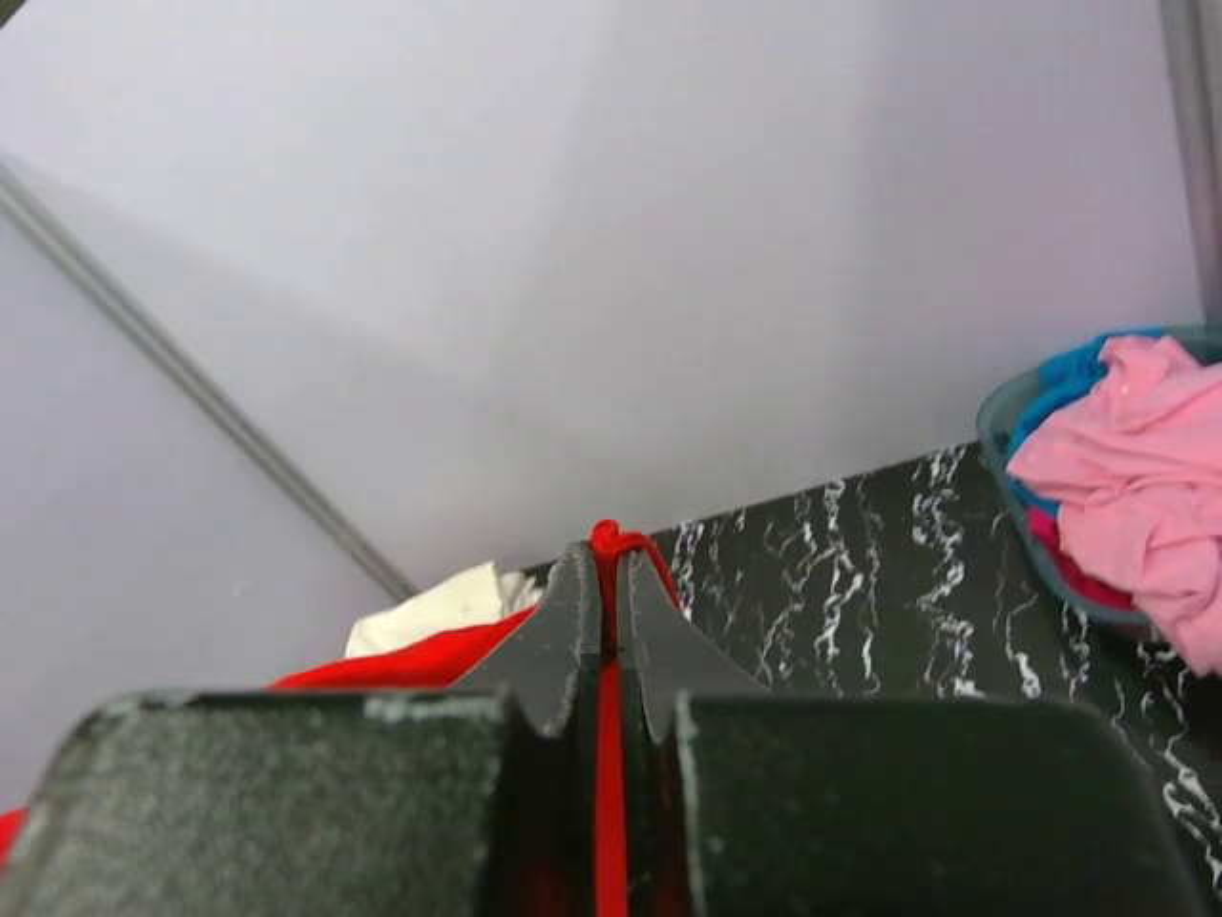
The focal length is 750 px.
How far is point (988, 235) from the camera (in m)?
0.75
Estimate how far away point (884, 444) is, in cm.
94.2
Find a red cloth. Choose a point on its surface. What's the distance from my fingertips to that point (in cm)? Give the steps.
Where the fingertips would meet: at (609, 564), depth ≈ 14.9 cm
Red cloth: at (1083, 583), depth ≈ 63.4 cm
Ahead = object depth - fingertip depth = 63.4 - 14.9 = 48.5 cm
Right of the fingertips ≈ 40.0 cm
Down from the fingertips ≈ 8.1 cm
Straight-line distance = sqrt(ahead^2 + right^2 + down^2) = sqrt(48.5^2 + 40.0^2 + 8.1^2) = 63.4 cm
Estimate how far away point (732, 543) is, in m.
1.01
